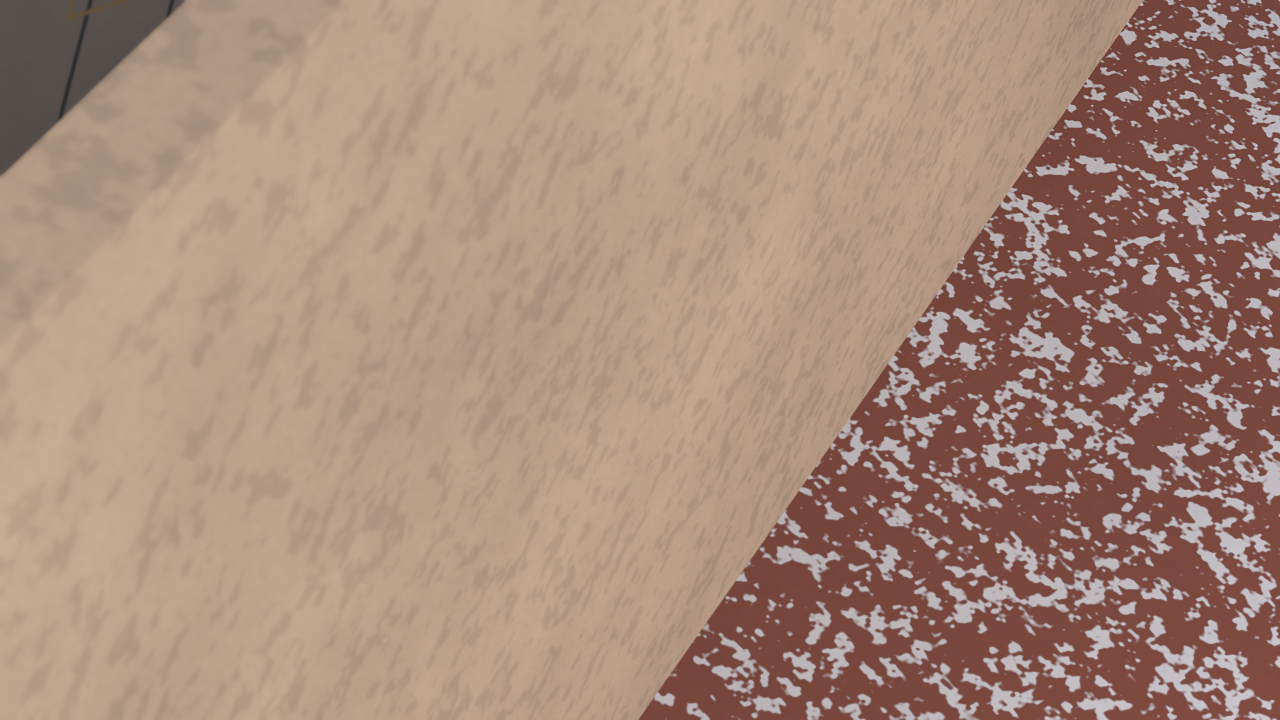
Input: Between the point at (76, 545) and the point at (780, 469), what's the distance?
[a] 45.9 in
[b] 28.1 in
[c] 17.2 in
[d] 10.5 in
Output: [d]
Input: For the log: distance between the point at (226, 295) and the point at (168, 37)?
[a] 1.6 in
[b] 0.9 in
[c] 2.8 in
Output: [b]
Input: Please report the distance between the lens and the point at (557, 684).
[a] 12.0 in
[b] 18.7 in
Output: [b]
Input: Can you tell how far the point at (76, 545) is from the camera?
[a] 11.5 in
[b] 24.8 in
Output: [a]
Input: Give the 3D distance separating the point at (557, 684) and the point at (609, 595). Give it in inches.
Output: 0.5 in
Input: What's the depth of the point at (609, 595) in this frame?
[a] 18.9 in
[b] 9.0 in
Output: [a]
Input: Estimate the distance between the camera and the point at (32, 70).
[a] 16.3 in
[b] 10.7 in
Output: [a]
